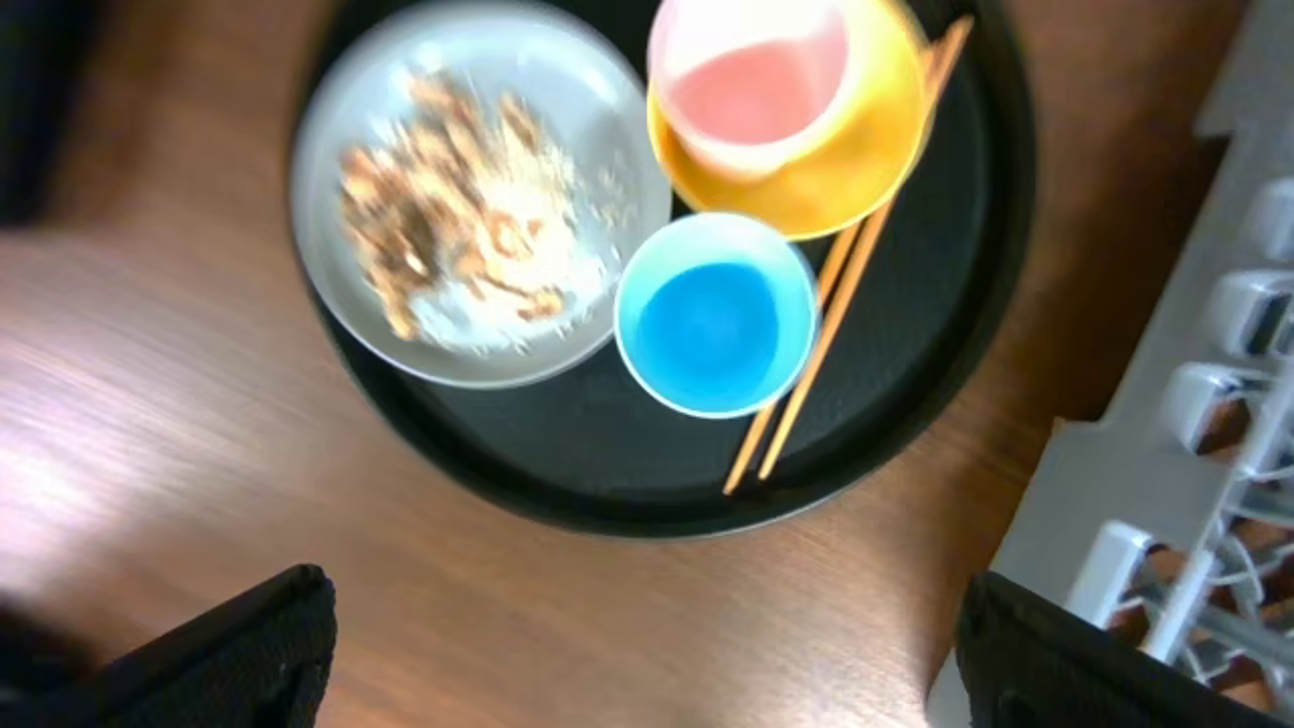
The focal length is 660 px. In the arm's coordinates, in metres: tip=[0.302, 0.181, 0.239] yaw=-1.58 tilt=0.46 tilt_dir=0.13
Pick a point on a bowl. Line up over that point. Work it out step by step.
Bowl: at (716, 300)
Going straight down, the gripper lands at: (677, 443)
Error right in the image ≈ 0.017 m
Error up in the image ≈ 0.065 m
Image right, in the arm's axes = (cos(yaw), sin(yaw)) = (cos(-1.58), sin(-1.58)) = (-0.009, -1.000)
Image up, in the arm's axes = (-sin(yaw), cos(yaw)) = (1.000, -0.009)
Move = error right · image right + error up · image up = 0.017 · (-0.009, -1.000) + 0.065 · (1.000, -0.009) = (0.065, -0.018) m
Goal = tip + move = (0.302, 0.181) + (0.065, -0.018) = (0.367, 0.163) m
Distance to move = √(0.065² + (-0.018)²) = 0.067 m
Lined up to begin with (within 0.02 m)? 0.067 ≥ 0.02, so no
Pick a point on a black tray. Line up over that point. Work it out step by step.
Black tray: at (569, 447)
Going straight down, the gripper lands at: (677, 443)
Error right in the image ≈ -0.056 m
Error up in the image ≈ -0.003 m
Image right, in the arm's axes = (cos(yaw), sin(yaw)) = (cos(-1.58), sin(-1.58)) = (-0.009, -1.000)
Image up, in the arm's axes = (-sin(yaw), cos(yaw)) = (1.000, -0.009)
Move = error right · image right + error up · image up = -0.056 · (-0.009, -1.000) + (-0.003) · (1.000, -0.009) = (-0.002, 0.056) m
Goal = tip + move = (0.302, 0.181) + (-0.002, 0.056) = (0.300, 0.237) m
Distance to move = √((-0.002)² + 0.056²) = 0.056 m
Lined up to begin with (within 0.02 m)? 0.056 ≥ 0.02, so no
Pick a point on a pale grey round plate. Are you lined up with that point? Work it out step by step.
Pale grey round plate: at (514, 47)
Going straight down, the gripper lands at: (677, 443)
Error right in the image ≈ -0.083 m
Error up in the image ≈ 0.202 m
Image right, in the arm's axes = (cos(yaw), sin(yaw)) = (cos(-1.58), sin(-1.58)) = (-0.009, -1.000)
Image up, in the arm's axes = (-sin(yaw), cos(yaw)) = (1.000, -0.009)
Move = error right · image right + error up · image up = -0.083 · (-0.009, -1.000) + 0.202 · (1.000, -0.009) = (0.203, 0.081) m
Goal = tip + move = (0.302, 0.181) + (0.203, 0.081) = (0.505, 0.262) m
Distance to move = √(0.203² + 0.081²) = 0.219 m
Lined up (within 0.02 m)? 0.219 ≥ 0.02, so no
